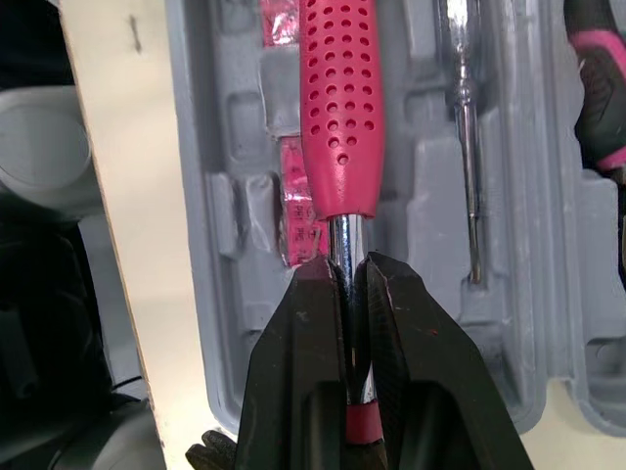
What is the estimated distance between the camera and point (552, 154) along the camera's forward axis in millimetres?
122

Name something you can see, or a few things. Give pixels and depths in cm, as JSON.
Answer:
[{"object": "hammer", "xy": [340, 99], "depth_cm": 9.7}]

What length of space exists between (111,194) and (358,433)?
0.15 meters

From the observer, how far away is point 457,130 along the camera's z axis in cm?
13.1

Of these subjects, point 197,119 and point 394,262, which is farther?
point 197,119

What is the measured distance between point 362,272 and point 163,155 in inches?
4.60

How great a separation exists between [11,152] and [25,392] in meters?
0.15

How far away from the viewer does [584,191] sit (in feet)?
0.40

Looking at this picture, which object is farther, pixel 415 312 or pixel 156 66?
pixel 156 66

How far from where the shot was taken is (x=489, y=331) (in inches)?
5.24

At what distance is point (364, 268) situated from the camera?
0.307 ft

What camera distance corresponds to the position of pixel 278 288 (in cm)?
14.7

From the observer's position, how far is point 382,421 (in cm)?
7.3

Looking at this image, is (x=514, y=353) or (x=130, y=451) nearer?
(x=514, y=353)

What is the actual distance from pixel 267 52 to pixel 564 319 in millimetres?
136

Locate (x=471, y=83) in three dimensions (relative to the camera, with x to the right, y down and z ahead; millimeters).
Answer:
(53, -53, 129)

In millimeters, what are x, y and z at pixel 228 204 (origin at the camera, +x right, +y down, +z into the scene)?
(-33, -13, 146)

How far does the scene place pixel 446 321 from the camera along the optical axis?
0.222ft
